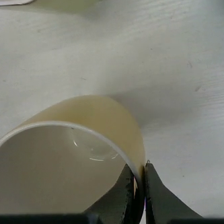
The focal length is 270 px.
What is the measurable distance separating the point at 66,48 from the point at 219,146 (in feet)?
0.538

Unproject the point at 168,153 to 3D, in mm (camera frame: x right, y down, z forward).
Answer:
(54, 39, 247)

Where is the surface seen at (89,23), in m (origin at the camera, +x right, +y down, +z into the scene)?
(-0.018, -0.074, 0.232)

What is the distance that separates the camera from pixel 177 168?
24.9cm

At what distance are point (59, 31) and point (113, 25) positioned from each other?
0.158ft

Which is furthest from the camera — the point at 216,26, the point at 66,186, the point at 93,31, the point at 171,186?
the point at 171,186

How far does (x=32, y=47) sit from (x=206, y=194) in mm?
214

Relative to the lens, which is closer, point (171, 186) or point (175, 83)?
point (175, 83)

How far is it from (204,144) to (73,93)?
0.130m

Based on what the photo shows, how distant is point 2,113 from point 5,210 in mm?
153

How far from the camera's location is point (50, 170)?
175mm

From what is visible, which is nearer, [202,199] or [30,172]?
[30,172]

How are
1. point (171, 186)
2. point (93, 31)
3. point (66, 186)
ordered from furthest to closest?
point (171, 186) > point (93, 31) > point (66, 186)

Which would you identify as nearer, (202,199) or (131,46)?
(131,46)

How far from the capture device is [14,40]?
0.251 metres

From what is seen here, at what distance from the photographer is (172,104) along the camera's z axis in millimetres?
234

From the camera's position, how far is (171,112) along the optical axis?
0.237 meters

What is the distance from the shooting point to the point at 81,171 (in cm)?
19.1

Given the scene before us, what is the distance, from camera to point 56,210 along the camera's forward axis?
16.2 centimetres

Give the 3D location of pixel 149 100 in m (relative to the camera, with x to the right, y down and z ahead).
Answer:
(0.034, -0.010, 0.238)

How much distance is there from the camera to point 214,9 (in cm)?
20.7

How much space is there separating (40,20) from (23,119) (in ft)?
0.312

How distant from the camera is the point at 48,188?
168 millimetres
